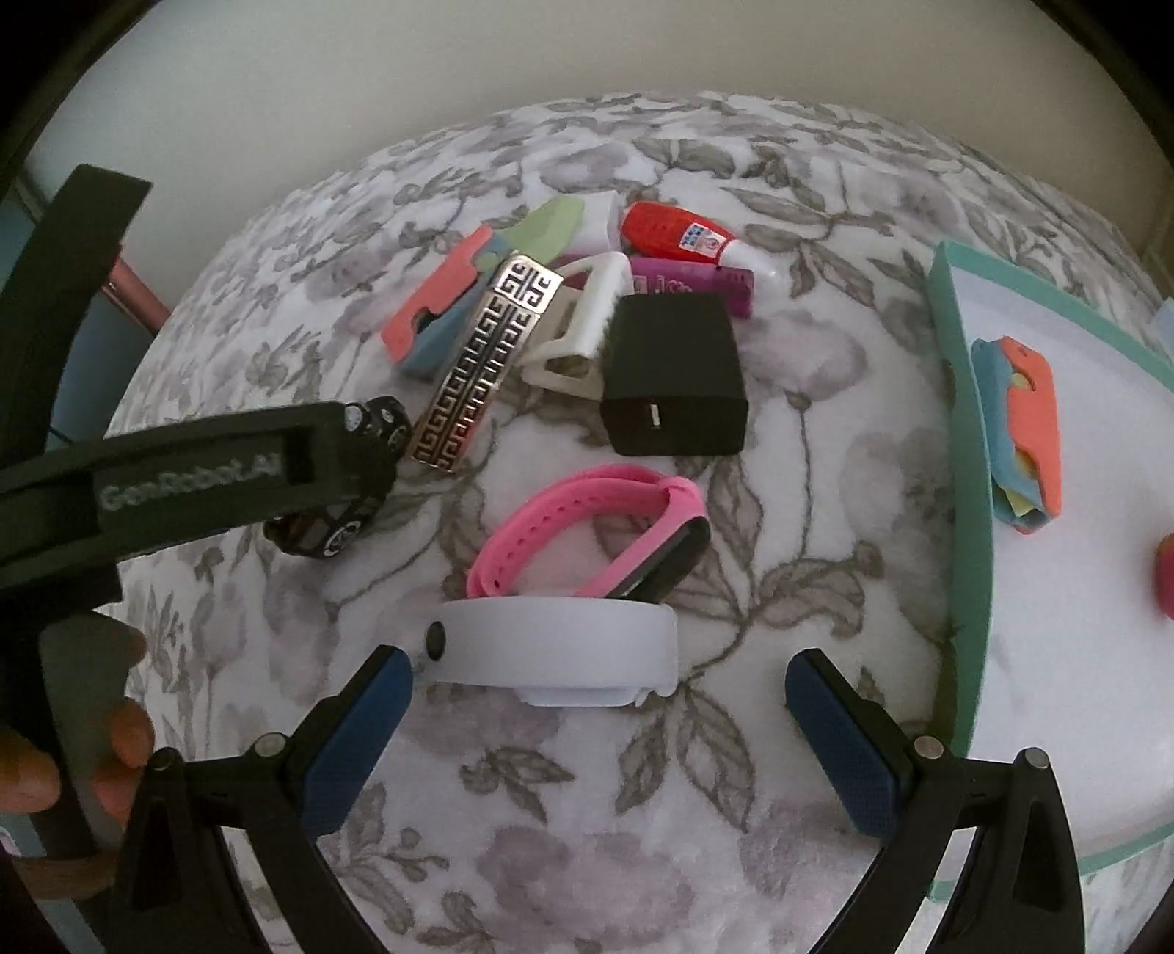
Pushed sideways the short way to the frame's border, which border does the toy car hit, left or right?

left

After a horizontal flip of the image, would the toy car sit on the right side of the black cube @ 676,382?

yes

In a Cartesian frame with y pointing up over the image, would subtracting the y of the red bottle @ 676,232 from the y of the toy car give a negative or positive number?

negative

